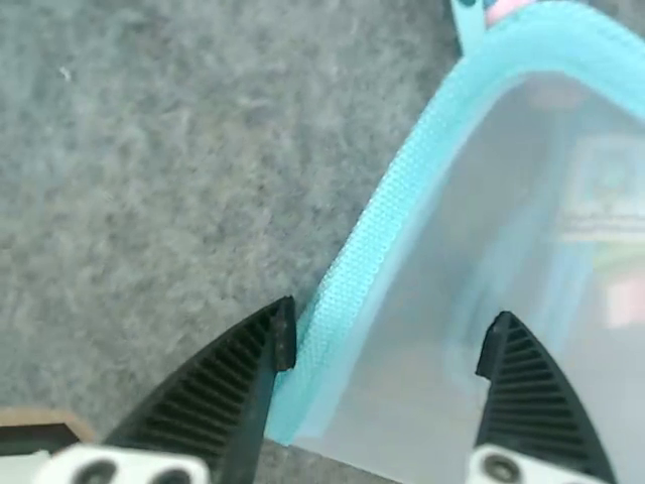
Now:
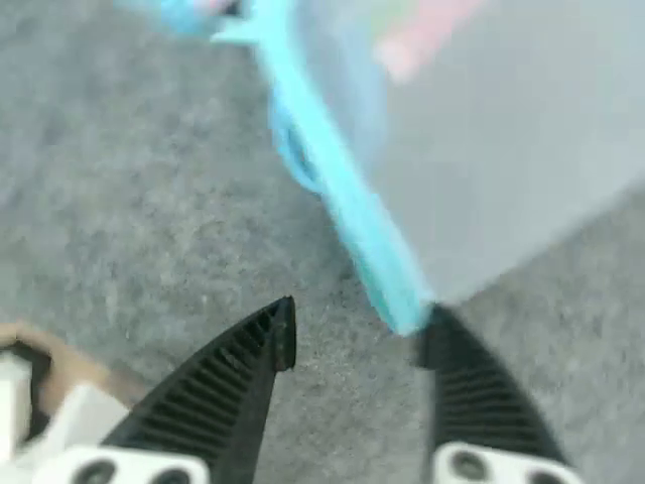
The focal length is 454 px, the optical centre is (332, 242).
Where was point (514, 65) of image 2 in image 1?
out of view
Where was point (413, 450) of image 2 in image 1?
out of view
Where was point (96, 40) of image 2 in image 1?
[314, 151]
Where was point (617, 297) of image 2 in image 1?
out of view
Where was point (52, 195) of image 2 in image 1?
[182, 296]
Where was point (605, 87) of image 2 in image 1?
out of view
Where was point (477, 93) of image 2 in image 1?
out of view
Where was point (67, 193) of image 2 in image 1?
[199, 299]
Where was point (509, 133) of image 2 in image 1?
out of view
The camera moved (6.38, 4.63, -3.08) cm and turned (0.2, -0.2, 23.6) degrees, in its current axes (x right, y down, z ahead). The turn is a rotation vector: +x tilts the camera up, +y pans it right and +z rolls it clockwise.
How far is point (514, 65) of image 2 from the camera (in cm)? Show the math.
Same point in image 1: out of view, so can't triangulate
Depth by eye ~ 18.5 cm
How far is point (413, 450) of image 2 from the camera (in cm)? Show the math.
Same point in image 1: out of view, so can't triangulate
Depth by eye ~ 21.5 cm
